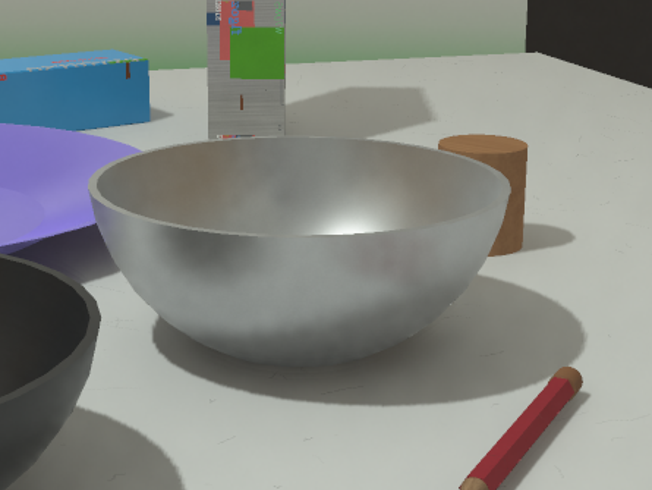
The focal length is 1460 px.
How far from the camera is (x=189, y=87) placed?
3.331 ft

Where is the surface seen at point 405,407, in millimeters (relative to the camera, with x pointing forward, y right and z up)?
(469, 26, -52)

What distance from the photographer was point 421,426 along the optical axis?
17.90 inches

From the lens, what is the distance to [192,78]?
1.05m

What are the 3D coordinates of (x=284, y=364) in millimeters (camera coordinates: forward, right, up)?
(498, -14, -41)

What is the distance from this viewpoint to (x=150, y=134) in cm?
86.6

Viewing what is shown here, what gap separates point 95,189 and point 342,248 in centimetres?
10.0

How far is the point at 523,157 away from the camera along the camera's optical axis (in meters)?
0.63

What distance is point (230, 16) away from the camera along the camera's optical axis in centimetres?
78.6

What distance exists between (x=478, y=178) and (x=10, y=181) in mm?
282

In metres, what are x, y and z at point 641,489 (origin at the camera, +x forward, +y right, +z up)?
(0.413, 0.090, -0.069)

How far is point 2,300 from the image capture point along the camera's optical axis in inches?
17.41

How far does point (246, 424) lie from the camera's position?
17.89 inches

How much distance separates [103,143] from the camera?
741 millimetres
